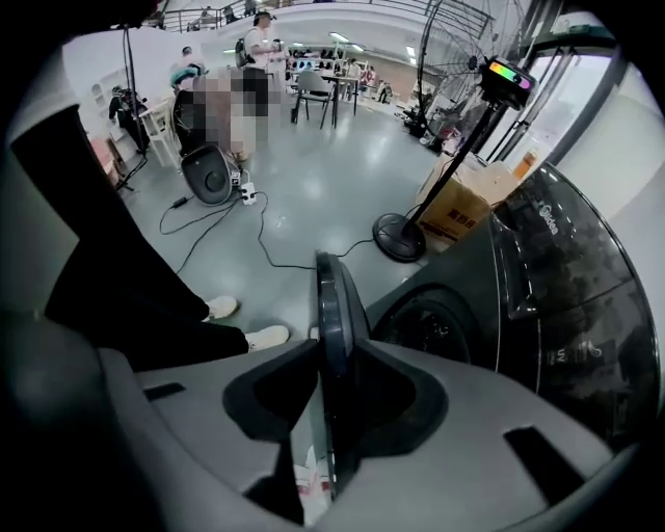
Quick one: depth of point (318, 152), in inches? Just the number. 58.0
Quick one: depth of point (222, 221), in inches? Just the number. 36.5
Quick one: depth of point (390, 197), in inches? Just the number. 50.8
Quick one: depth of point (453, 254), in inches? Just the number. 10.2
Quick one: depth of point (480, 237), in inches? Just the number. 7.7
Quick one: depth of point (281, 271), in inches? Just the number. 33.5
